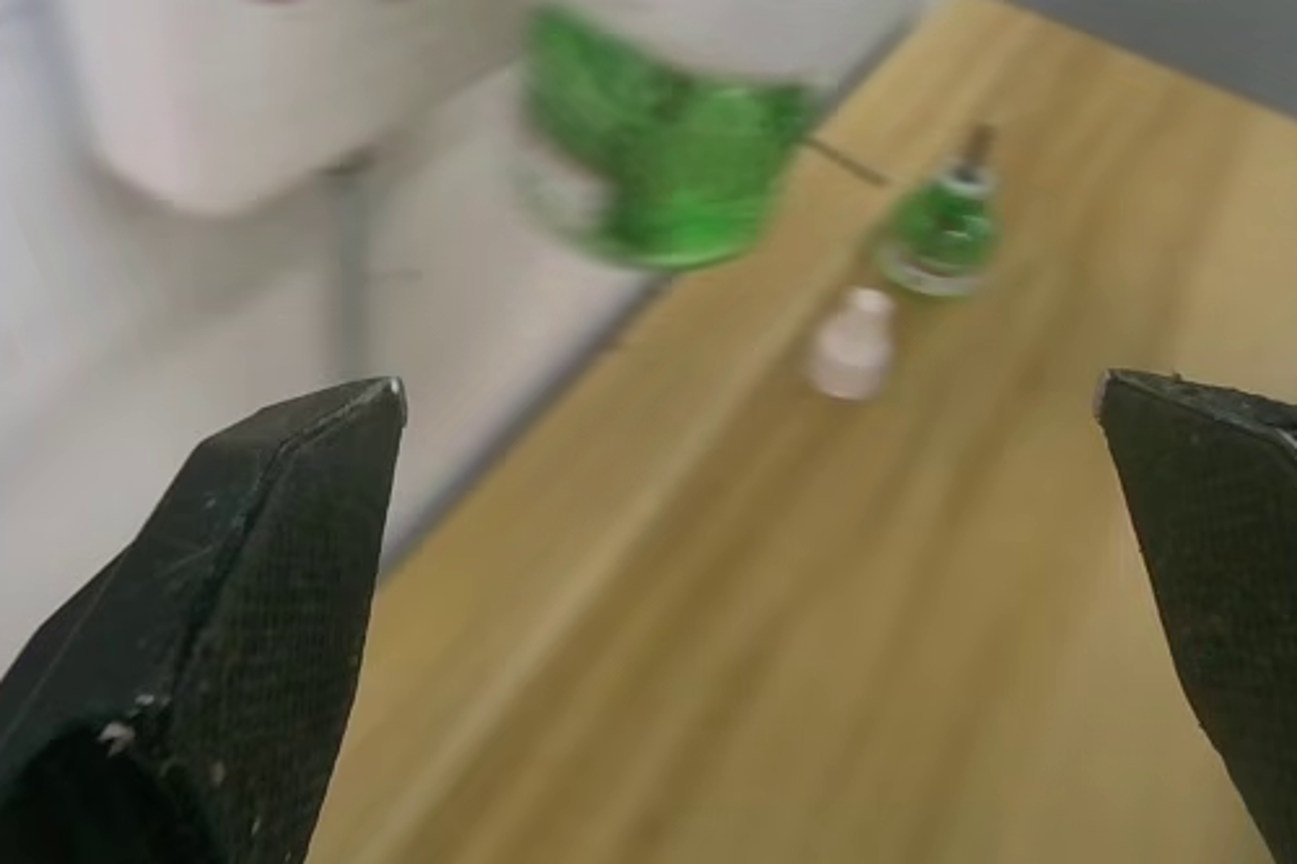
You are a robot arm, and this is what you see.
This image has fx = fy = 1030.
**wondering how long the white cap located at column 854, row 343 is
A. 0.6 centimeters B. 1.1 centimeters C. 2.2 centimeters D. 4.2 centimeters**
D

